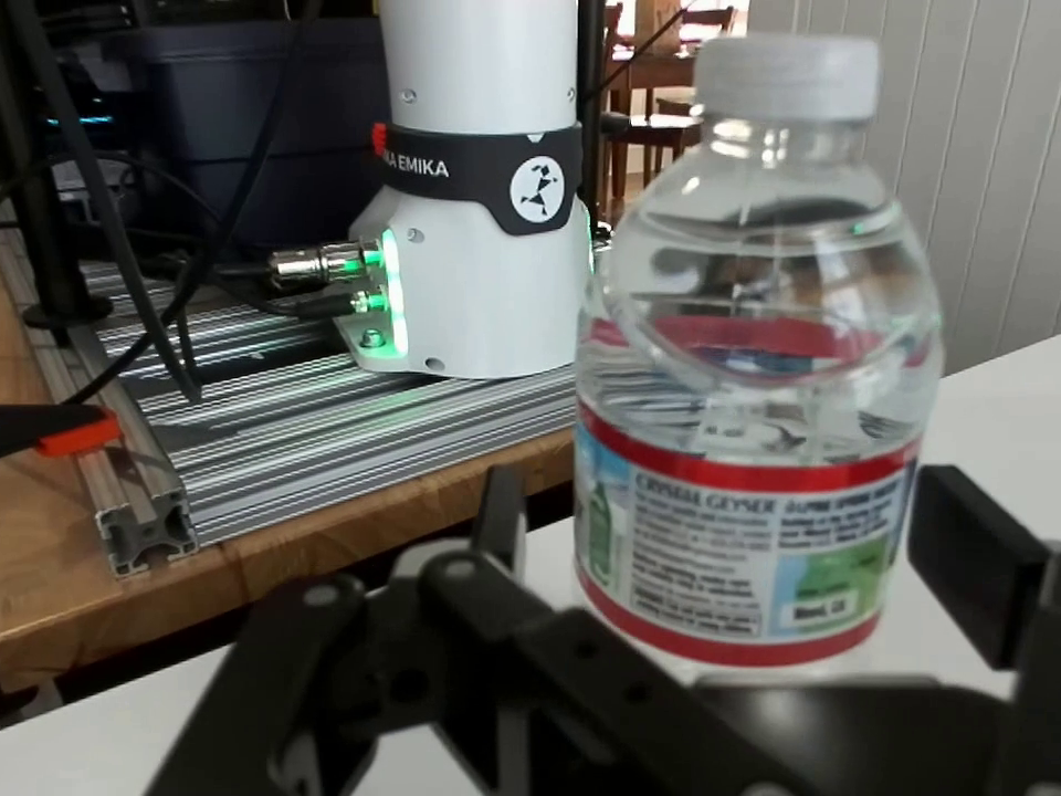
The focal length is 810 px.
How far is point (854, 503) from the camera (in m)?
0.132
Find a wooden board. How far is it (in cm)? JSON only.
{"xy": [63, 615], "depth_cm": 36.5}
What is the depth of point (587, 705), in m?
0.083
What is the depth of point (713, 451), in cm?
12.8
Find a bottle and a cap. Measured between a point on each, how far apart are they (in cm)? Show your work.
Bottle: at (760, 355), depth ≈ 12.7 cm
Cap: at (770, 75), depth ≈ 12.4 cm
Difference across the image ≈ 4.3 cm
Depth difference = 12.7 - 12.4 = 0.3 cm
Straight-line distance = √(difference across the image² + depth difference²) = √(4.3² + 0.3²) = 4.3 cm
